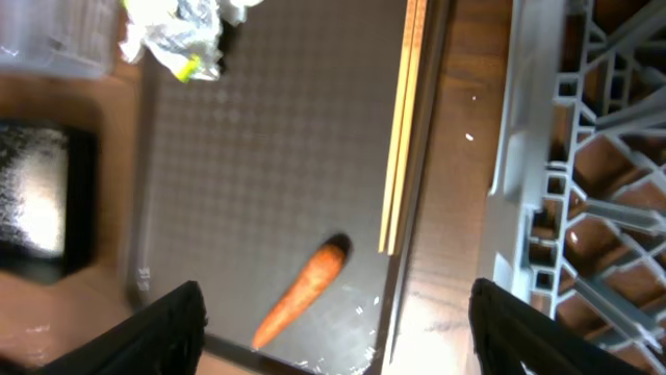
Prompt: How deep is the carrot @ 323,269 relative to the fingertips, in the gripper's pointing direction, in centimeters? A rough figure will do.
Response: It's 15 centimeters.

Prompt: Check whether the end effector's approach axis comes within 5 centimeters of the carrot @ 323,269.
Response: No

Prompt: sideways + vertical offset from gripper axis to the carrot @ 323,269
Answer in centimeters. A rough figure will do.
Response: Go 1 centimeter left and 11 centimeters down.

